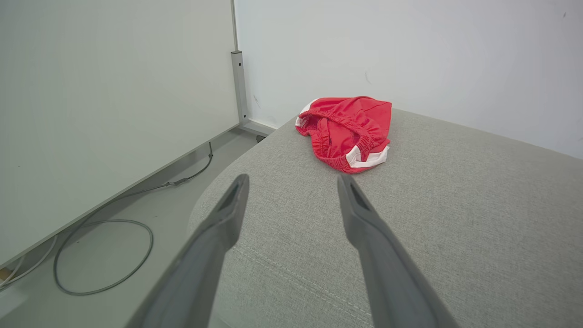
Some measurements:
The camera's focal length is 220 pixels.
[request] how far is it the surface at x=448, y=104 to the surface at x=246, y=243
[millimetres] Use a full sentence.
[reply] The distance separating the surface at x=448, y=104 and the surface at x=246, y=243 is roughly 637 millimeters.
[request] how far is it the surface at x=328, y=230 to the surface at x=212, y=152
[millimetres] Use a full sentence.
[reply] The distance separating the surface at x=328, y=230 and the surface at x=212, y=152 is roughly 785 millimeters.
[request] how far is it the surface at x=155, y=228 to the surface at x=411, y=95
[millimetres] Use a full sentence.
[reply] The distance separating the surface at x=155, y=228 and the surface at x=411, y=95 is roughly 842 millimeters.
[request] Compute the depth of the surface at x=193, y=205 in camera coordinates. [millimetres] Use a full sentence.
[reply] As far as I can tell, the surface at x=193, y=205 is 715 millimeters from the camera.
